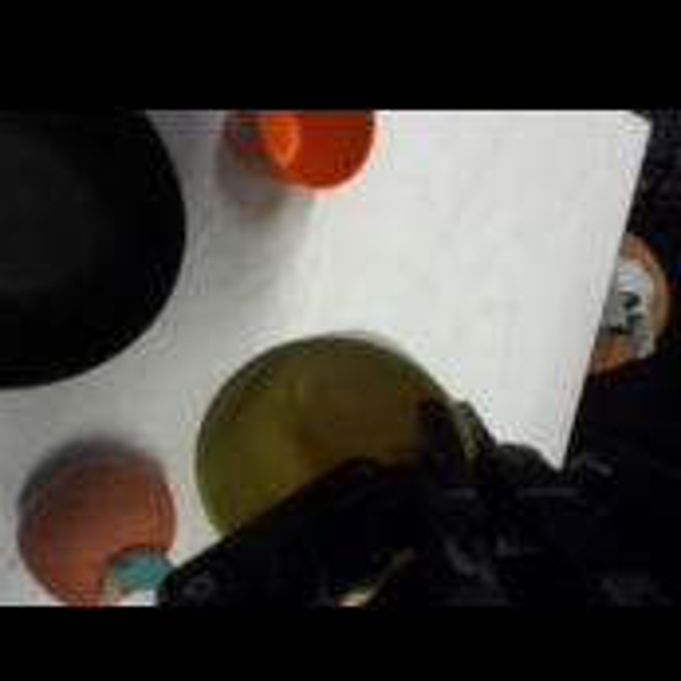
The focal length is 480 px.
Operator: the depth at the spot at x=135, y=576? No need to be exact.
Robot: 287 mm
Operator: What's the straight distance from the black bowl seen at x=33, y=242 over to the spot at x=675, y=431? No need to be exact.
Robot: 2056 mm
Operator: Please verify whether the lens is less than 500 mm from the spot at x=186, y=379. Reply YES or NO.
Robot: YES
